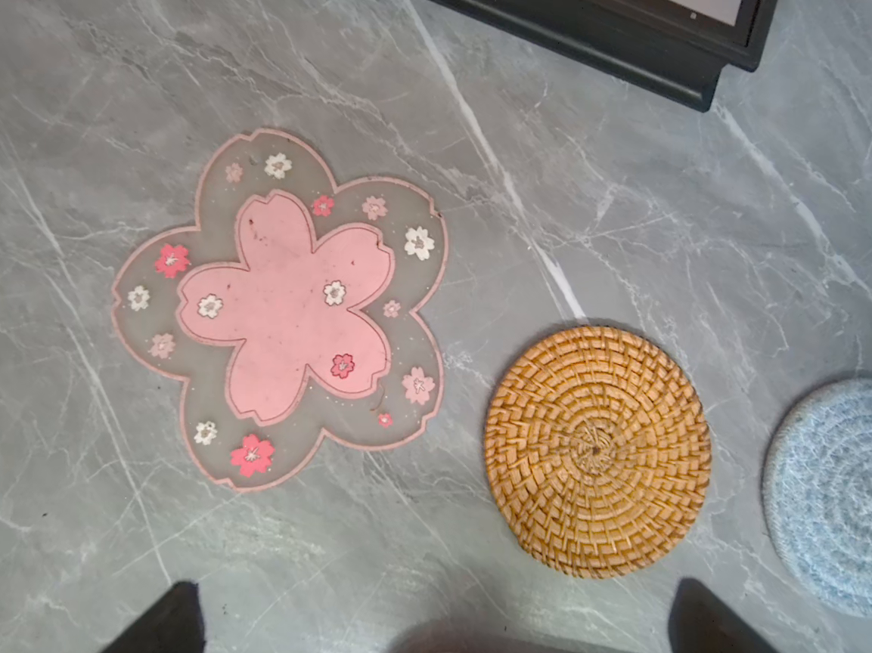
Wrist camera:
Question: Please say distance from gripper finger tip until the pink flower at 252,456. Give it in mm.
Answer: 158mm

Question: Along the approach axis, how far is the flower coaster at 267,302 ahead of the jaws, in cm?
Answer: 15.2cm

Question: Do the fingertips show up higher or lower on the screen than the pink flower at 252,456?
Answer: lower

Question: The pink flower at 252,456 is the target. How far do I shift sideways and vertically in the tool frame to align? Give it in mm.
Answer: left 85mm / down 66mm

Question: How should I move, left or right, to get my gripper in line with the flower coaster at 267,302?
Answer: left

